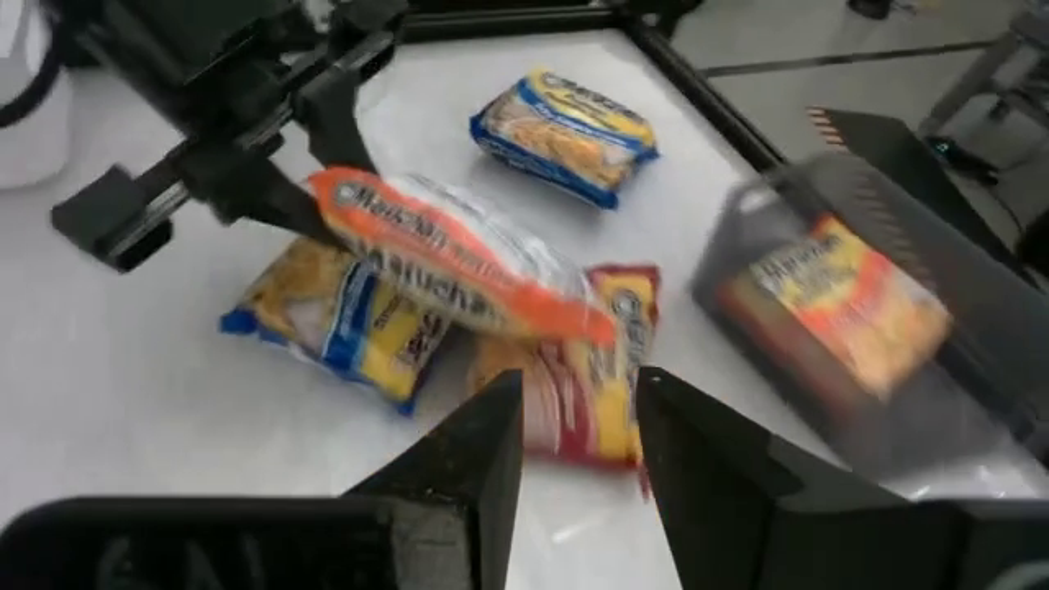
1. Depth of the blue-and-yellow packet at [551, 128] from the viewer?
15.9 inches
2. Width of the blue-and-yellow packet at [551, 128] please.
4.9 inches
3. What is the Euclidean distance between the orange-red Maruchan packet at [456, 256] and the blue-and-yellow packet at [551, 128]?
9.2 inches
